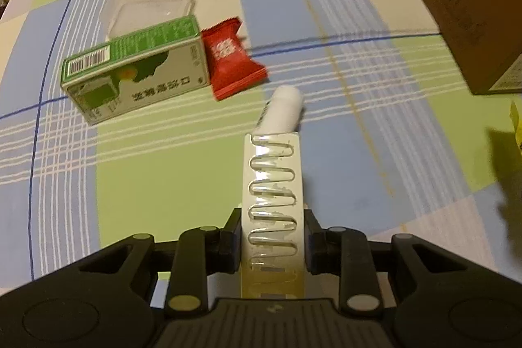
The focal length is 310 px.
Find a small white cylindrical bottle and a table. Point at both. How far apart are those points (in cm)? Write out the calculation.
Small white cylindrical bottle: pixel (282, 111), depth ≈ 21.5 cm
Table: pixel (184, 164), depth ≈ 22.1 cm
Gap across the image ≈ 8.2 cm
Depth gap = 22.1 - 21.5 = 0.6 cm
Total distance = √(gap across the image² + depth gap²) = √(8.2² + 0.6²) = 8.2 cm
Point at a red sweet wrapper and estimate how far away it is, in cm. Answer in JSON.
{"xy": [231, 58], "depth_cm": 24.2}
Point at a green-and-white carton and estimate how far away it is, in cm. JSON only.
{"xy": [135, 70], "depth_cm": 20.6}
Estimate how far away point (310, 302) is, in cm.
6.2
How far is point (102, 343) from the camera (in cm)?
4.2
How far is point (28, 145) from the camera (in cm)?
21.6
